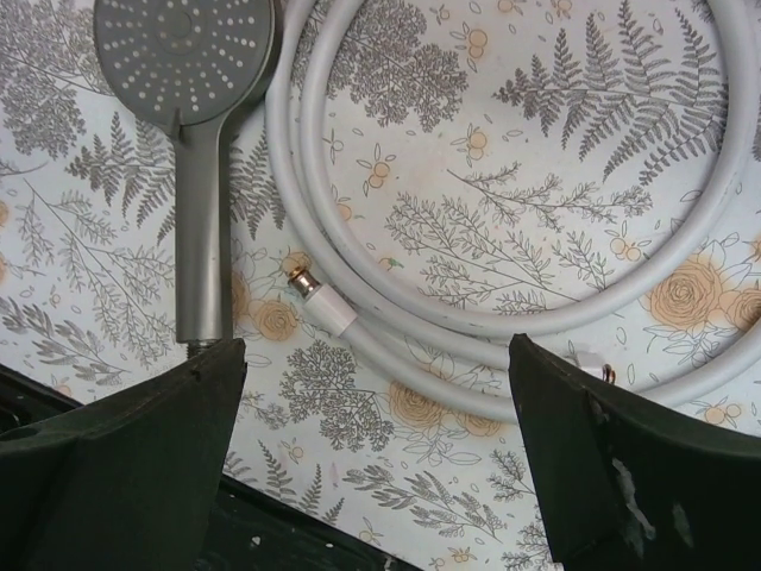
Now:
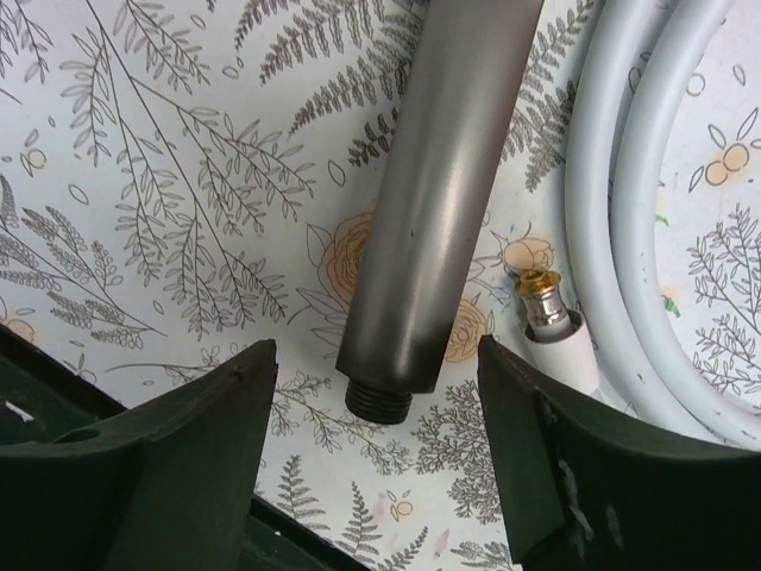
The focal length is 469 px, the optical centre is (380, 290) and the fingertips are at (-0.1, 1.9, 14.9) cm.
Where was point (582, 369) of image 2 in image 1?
[331, 311]
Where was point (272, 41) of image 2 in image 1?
[137, 208]
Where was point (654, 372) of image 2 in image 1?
[393, 304]
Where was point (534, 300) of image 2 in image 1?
[295, 282]
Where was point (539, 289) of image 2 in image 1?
[295, 276]
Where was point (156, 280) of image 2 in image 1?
[119, 342]
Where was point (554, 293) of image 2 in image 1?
[304, 275]
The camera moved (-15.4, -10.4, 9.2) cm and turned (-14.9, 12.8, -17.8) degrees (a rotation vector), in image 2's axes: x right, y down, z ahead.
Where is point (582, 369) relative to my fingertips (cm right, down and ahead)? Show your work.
In image 1: (331, 311)
Lens distortion: small
With the camera's turn undone = (331, 311) rotated by (14.9, -12.8, 17.8) degrees = (234, 152)
Shift in x = 234 - 582 = -348 px
Pixels from centre = 234 - 380 = -146 px
Depth = (focal length · move right - pixels from centre · move ahead) / shift = (469 · (-15.4) - (-146) · 9.2) / (-348) = (-7222.6 - (-1343.2)) / (-348) = -5879.4 / (-348) = 16.9 cm
Right of the camera = (x - centre x) · depth / focal length = (582 - 380) · 16.9 / 469 = 7.3 cm
Down from the camera = (y - centre y) · depth / focal length = (369 - 290) · 16.9 / 469 = 2.8 cm
From the fingertips = (right, down, depth) - fingertips = (7.3, 2.8, 16.9) - (-0.1, 1.9, 14.9) = (7.4, 0.9, 2.0) cm
Between the fingers? no
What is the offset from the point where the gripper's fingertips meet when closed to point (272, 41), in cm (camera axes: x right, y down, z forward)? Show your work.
In image 1: (137, 208)
Lens distortion: small
With the camera's turn undone = (137, 208) rotated by (14.9, -12.8, 17.8) degrees = (16, -66)
Shift in x = 16 - 272 = -256 px
Pixels from centre = 16 - 380 = -364 px
Depth = (focal length · move right - pixels from centre · move ahead) / shift = (469 · (-15.4) - (-364) · 9.2) / (-256) = (-7222.6 - (-3348.8)) / (-256) = -3873.8 / (-256) = 15.1 cm
Right of the camera = (x - centre x) · depth / focal length = (272 - 380) · 15.1 / 469 = -3.5 cm
Down from the camera = (y - centre y) · depth / focal length = (41 - 290) · 15.1 / 469 = -8.0 cm
From the fingertips = (right, down, depth) - fingertips = (-3.5, -8.0, 15.1) - (-0.1, 1.9, 14.9) = (-3.4, -9.9, 0.2) cm
Between the fingers? no
